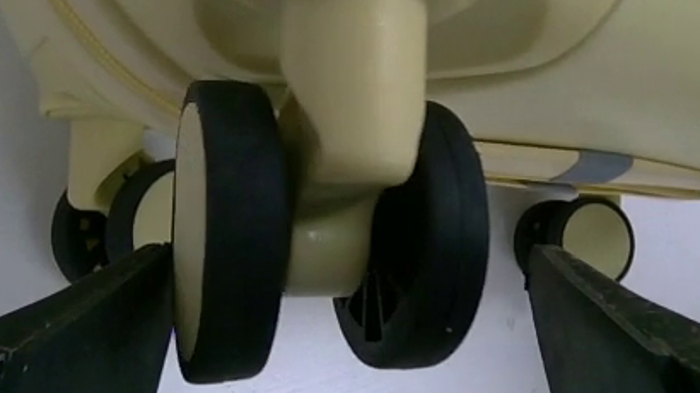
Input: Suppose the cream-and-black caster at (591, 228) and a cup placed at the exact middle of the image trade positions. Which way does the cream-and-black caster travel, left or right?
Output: left
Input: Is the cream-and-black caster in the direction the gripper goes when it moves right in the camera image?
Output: yes
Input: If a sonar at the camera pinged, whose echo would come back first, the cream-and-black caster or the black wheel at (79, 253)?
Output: the black wheel
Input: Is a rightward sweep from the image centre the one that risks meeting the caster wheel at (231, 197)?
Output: no
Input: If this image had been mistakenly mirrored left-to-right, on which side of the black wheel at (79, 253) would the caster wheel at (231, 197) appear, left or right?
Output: left
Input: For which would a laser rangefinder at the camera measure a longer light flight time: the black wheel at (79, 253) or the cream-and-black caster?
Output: the cream-and-black caster
